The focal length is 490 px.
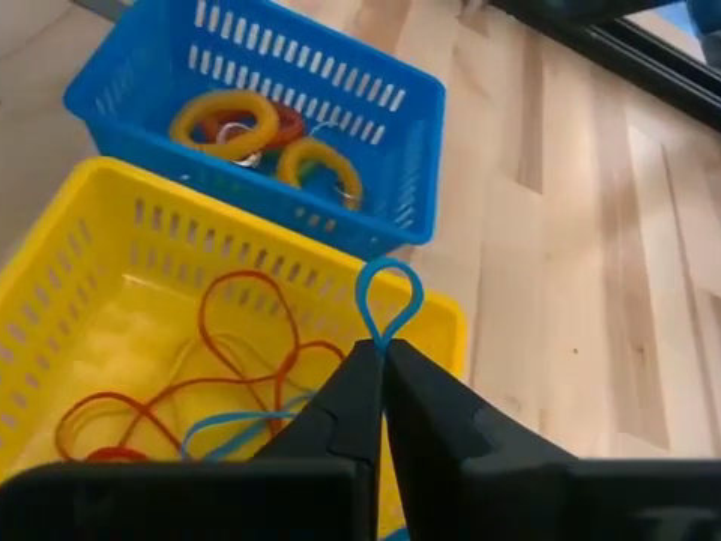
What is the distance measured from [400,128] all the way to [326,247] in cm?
12.6

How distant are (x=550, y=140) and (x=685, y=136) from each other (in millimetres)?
195

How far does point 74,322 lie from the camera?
0.178 m

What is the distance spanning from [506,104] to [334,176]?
0.630ft

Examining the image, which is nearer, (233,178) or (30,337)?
(30,337)

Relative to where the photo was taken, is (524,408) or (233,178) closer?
(233,178)

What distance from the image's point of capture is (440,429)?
0.066 meters

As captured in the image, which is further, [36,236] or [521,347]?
[521,347]

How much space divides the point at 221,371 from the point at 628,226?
322 millimetres

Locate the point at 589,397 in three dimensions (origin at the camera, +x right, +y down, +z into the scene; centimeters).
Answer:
(12.9, 7.2, 27.8)

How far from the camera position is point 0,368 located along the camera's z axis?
141mm

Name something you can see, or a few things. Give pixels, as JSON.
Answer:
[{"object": "blue rubber band", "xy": [386, 305]}]

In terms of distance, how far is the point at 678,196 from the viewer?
1.390 feet

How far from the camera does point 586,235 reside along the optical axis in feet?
1.144

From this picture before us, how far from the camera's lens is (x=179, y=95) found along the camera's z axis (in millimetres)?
263

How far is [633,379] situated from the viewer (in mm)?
298

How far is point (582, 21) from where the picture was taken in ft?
1.523

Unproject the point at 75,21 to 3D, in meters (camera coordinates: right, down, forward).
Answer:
(-0.159, -0.139, 0.264)
